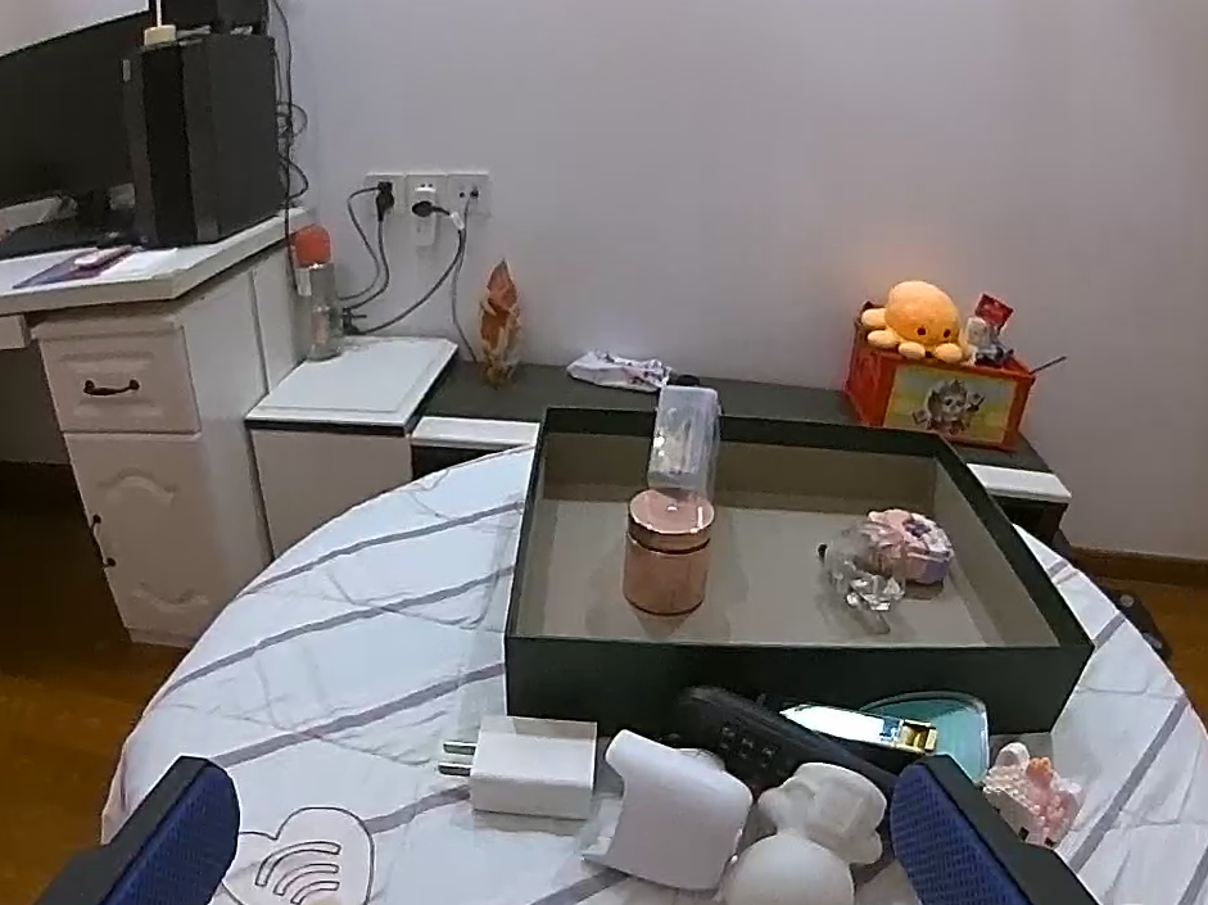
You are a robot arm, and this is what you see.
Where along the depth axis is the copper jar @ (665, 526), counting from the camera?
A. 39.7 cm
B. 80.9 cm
A. 39.7 cm
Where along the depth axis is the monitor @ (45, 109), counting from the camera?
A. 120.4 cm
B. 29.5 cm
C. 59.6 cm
A. 120.4 cm
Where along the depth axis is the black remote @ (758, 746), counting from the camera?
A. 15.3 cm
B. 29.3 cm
B. 29.3 cm
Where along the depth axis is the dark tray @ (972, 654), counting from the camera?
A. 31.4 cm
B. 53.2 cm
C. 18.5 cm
A. 31.4 cm
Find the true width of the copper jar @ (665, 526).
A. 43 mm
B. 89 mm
A. 43 mm
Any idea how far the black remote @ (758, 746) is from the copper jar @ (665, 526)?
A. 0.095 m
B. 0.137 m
B. 0.137 m
